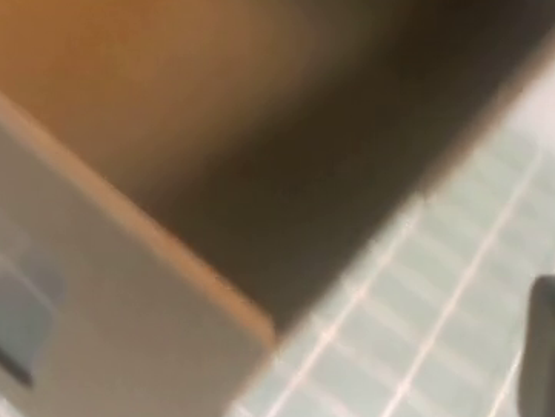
**Question:** How much more distant from the viewpoint is pixel (538, 194) than pixel (463, 343)?
**Answer:** 13.0 cm

**Question:** How much more distant from the viewpoint is pixel (477, 199) than pixel (469, 353)?
**Answer:** 10.1 cm

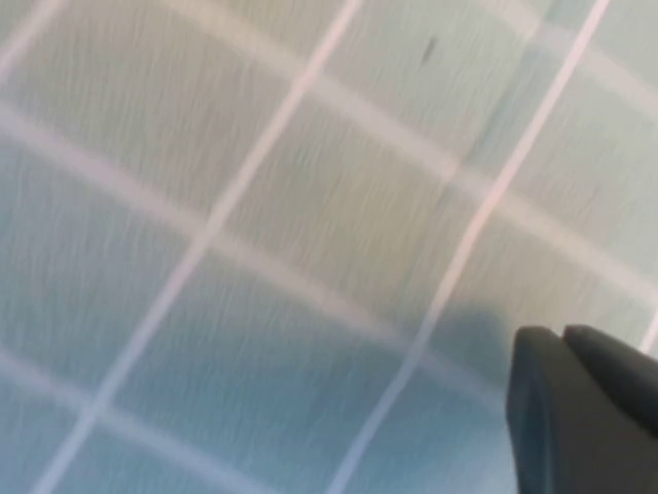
**Question:** How much more distant from the viewpoint is pixel (646, 84) than pixel (236, 135)?
**Answer:** 2.4 cm

